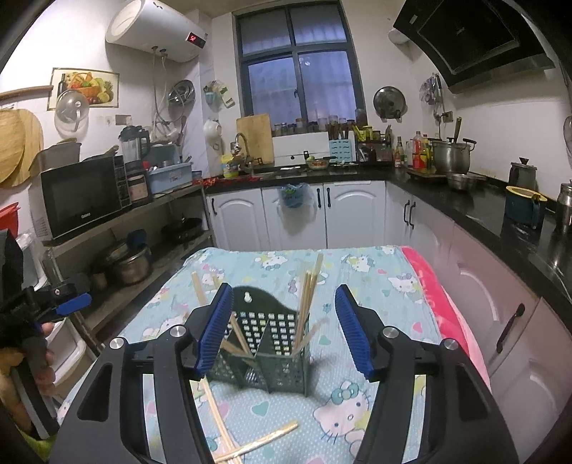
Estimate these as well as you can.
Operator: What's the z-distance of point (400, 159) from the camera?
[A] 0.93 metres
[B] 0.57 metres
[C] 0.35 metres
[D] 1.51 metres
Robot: D
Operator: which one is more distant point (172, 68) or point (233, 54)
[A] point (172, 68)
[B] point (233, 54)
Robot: B
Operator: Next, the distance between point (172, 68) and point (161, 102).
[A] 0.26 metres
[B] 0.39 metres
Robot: B
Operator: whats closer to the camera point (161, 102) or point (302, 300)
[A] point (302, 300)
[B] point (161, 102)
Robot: A
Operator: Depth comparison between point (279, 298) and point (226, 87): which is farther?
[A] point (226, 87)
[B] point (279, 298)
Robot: A
